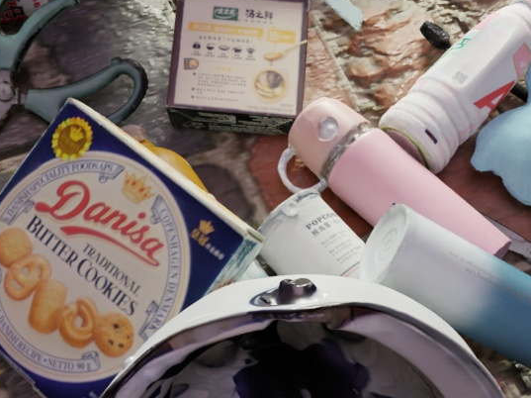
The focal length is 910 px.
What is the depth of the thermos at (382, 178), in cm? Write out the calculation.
Edge pixels: (310, 102), (502, 257)
Actual span across the view ~ 20.2 cm
Span in pixels = sqrt((502 - 310)**2 + (257 - 102)**2) = 247 px
Depth = focal length * actual span / span in pixels = 910 * 20.2 / 247 = 74.4 cm
